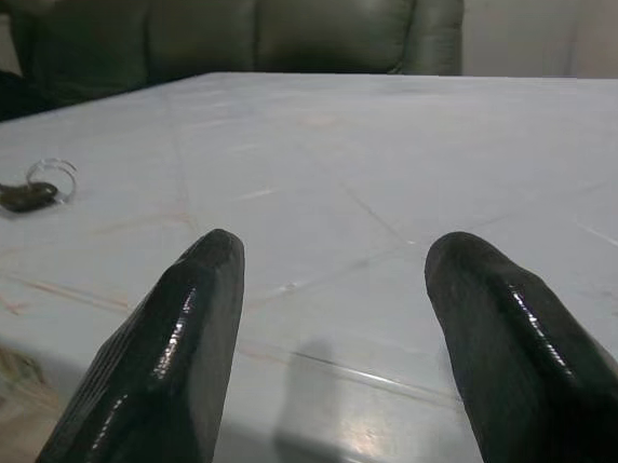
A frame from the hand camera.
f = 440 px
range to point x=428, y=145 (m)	0.41
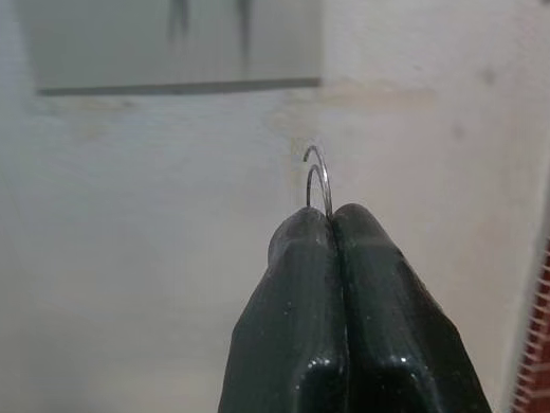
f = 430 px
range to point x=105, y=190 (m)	0.52
